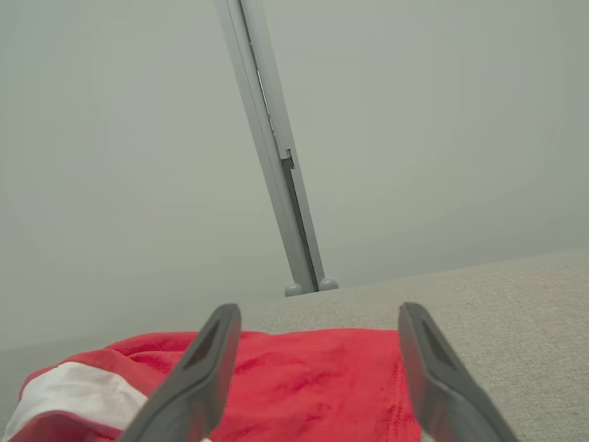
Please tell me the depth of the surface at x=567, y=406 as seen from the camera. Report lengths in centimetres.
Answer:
20.6 centimetres
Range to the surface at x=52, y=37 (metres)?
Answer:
0.714 metres
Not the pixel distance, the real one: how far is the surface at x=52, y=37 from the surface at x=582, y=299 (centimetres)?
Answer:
84.5 centimetres
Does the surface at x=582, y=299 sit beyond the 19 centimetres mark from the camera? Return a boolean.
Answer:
true
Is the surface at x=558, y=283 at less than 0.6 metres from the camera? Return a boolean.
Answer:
true
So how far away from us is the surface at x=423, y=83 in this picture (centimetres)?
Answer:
65.8 centimetres
